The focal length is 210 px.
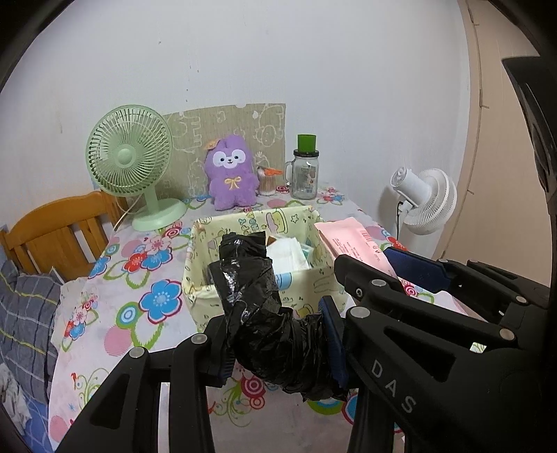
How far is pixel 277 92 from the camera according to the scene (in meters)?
0.539

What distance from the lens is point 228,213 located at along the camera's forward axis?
0.548 meters

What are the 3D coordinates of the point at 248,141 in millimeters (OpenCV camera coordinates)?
(-100, -315, 606)

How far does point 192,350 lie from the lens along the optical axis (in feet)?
0.204

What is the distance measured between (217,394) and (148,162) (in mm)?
438

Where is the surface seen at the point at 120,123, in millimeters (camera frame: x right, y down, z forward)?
(-328, -247, 295)

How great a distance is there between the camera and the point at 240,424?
16.2 centimetres

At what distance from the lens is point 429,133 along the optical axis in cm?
73.4

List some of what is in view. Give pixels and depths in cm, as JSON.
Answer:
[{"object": "black plastic bag roll", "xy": [258, 314], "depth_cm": 7.5}]

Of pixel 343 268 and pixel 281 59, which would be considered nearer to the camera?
pixel 343 268

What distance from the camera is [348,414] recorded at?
0.167 m

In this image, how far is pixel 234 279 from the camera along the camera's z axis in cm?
7.9

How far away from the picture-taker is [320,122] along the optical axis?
0.624 metres

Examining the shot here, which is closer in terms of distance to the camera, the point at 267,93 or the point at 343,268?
the point at 343,268

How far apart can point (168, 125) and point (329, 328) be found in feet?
2.207

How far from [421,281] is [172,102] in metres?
0.693

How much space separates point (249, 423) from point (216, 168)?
1.822ft

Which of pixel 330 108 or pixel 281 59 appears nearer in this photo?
pixel 281 59
